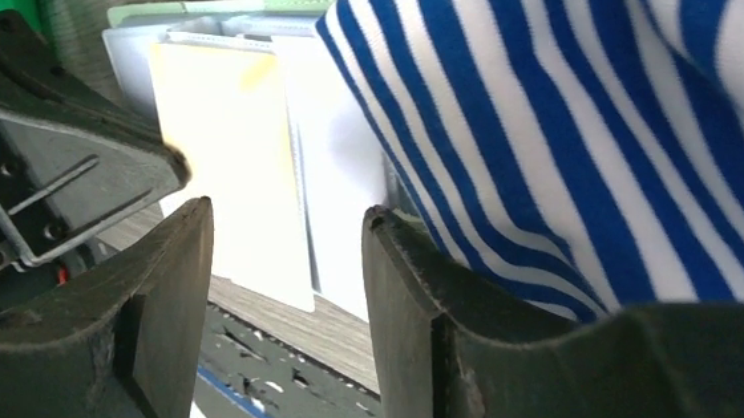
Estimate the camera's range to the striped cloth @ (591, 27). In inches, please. I'd estimate 3.4 in.
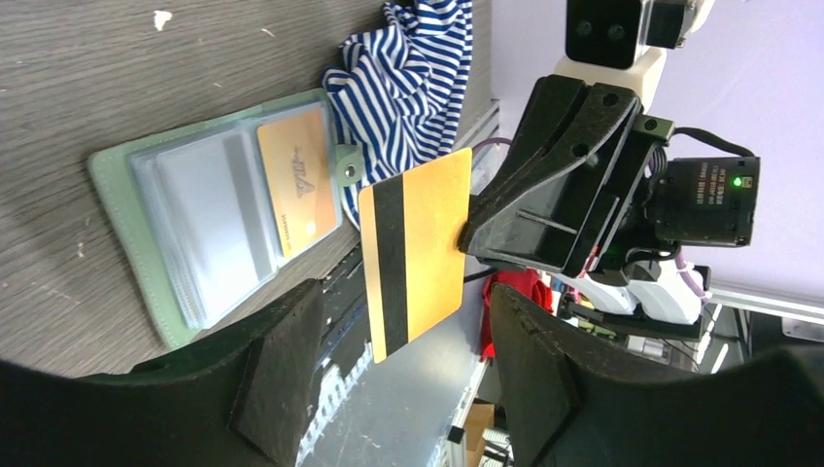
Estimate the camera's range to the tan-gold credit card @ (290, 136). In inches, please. I'd estimate 9.9 in.
